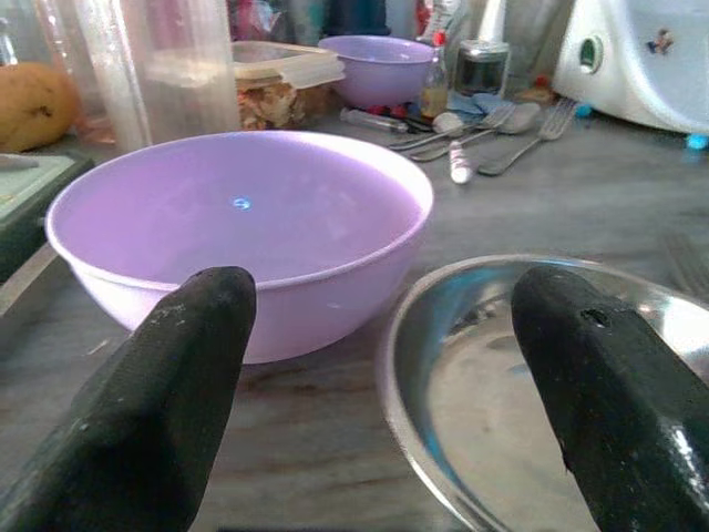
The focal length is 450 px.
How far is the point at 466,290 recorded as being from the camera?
0.188 metres

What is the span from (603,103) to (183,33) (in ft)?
1.387

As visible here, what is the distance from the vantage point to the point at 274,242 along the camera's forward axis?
22.6 cm

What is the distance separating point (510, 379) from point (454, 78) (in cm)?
47.9

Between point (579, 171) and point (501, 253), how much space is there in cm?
17.1

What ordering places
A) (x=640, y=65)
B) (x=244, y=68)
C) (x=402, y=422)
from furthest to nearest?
(x=640, y=65), (x=244, y=68), (x=402, y=422)

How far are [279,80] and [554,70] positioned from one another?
432 mm

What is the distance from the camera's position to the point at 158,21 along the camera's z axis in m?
0.256

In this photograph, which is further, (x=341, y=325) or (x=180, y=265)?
(x=180, y=265)

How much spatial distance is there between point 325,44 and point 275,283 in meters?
0.458

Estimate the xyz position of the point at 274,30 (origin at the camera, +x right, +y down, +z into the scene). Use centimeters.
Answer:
(-9.8, -28.5, 54.7)

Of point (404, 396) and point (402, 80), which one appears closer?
point (404, 396)

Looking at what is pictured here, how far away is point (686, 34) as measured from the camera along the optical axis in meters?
0.415

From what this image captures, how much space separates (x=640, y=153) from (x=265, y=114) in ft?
1.130

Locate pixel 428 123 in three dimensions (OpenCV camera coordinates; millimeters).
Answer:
(73, -141, 448)

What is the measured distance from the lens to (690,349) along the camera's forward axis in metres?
0.167

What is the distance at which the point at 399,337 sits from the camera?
0.160 m

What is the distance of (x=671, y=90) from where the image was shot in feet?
1.336

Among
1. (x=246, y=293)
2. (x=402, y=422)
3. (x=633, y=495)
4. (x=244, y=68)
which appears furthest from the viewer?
(x=244, y=68)

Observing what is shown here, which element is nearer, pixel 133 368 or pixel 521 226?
pixel 133 368

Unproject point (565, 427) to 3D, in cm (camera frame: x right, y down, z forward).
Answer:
(3.6, 2.8, 7.8)

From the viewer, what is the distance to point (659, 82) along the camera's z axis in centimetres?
40.8

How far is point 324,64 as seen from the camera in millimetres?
399
